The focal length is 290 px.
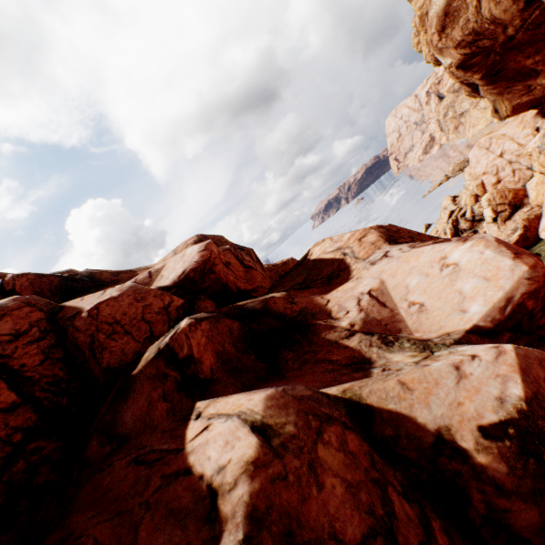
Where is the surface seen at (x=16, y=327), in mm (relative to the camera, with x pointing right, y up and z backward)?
(-11941, -2557, -13374)

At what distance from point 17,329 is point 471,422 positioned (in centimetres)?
1760

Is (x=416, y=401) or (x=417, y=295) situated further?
(x=417, y=295)

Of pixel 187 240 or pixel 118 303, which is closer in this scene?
pixel 118 303

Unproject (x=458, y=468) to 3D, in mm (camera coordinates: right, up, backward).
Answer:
(3778, -3987, -5983)

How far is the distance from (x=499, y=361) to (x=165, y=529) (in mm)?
7964

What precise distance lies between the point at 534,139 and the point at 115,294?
127ft

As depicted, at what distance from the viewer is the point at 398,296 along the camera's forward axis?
1286 centimetres

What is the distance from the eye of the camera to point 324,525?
501cm

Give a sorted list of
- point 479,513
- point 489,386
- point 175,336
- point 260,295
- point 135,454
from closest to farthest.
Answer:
1. point 479,513
2. point 489,386
3. point 135,454
4. point 175,336
5. point 260,295

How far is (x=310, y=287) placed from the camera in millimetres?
16887

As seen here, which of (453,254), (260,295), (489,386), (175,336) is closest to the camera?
(489,386)

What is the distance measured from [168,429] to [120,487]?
5.82 feet

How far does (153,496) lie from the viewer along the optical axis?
225 inches

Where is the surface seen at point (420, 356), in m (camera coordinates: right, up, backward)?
(4.51, -2.57, -9.00)

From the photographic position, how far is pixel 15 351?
1239 centimetres

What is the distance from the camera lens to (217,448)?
6.25 meters

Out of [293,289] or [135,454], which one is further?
[293,289]

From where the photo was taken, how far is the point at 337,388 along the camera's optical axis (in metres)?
8.46

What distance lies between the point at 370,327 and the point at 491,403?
208 inches

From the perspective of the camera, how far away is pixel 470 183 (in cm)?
4020

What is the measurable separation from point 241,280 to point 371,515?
1622 cm

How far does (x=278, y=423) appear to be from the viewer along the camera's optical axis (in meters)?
6.53
